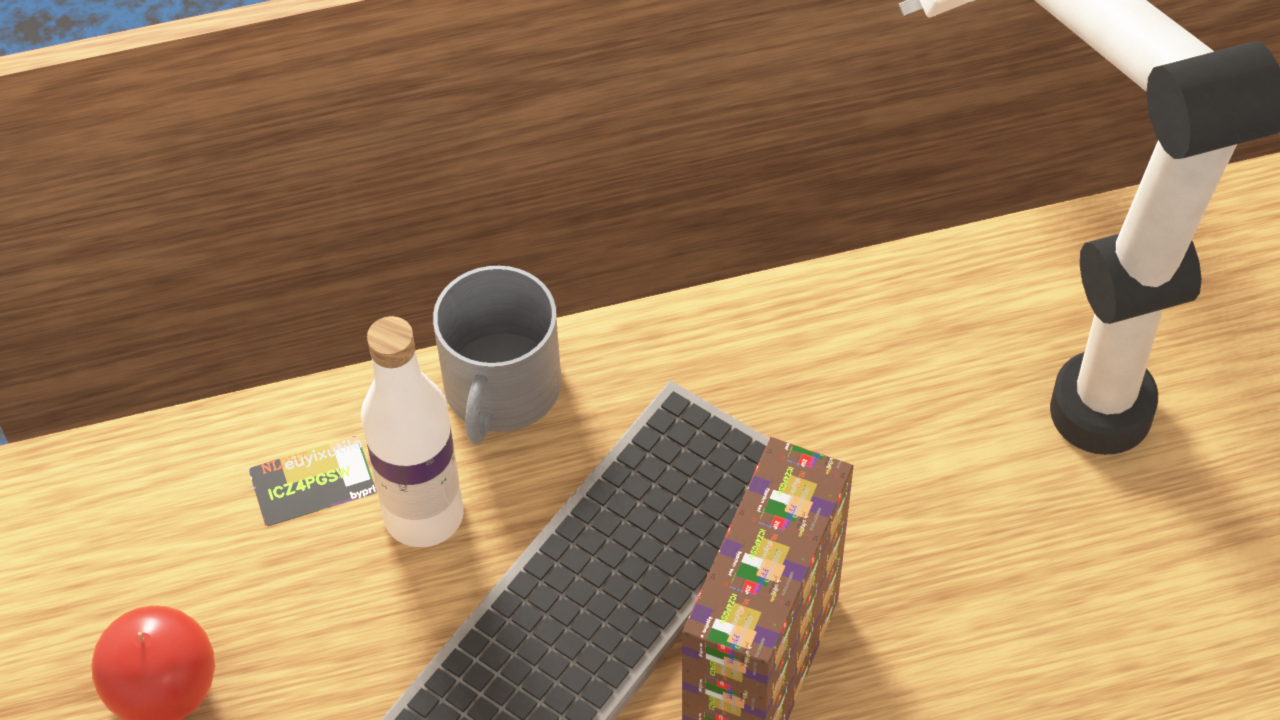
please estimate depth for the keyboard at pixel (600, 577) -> 1.65 m
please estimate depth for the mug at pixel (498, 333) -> 1.79 m
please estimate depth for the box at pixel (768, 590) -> 1.45 m
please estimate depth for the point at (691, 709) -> 1.52 m
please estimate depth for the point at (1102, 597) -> 1.66 m
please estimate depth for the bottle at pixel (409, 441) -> 1.57 m
